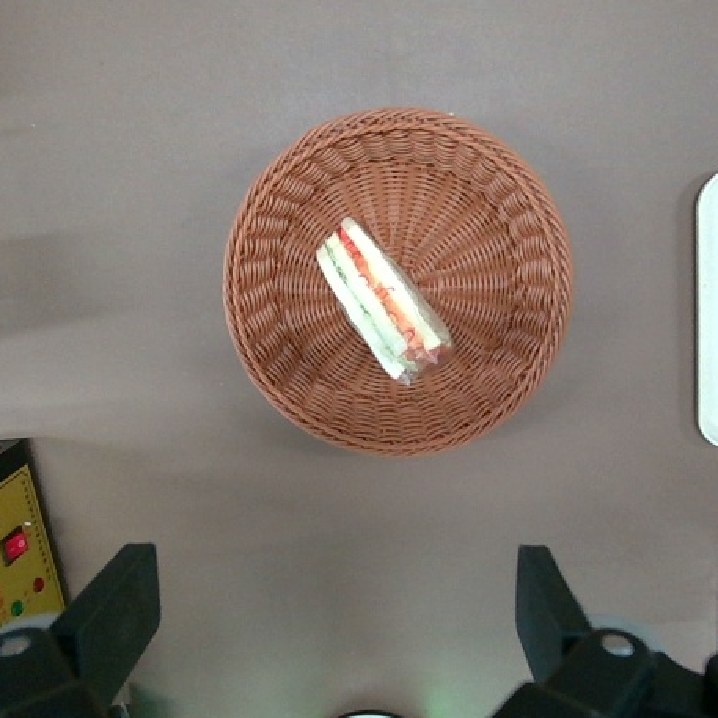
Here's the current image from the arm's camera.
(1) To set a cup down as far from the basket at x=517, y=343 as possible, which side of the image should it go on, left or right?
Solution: left
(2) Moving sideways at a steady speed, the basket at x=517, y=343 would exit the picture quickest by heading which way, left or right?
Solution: right
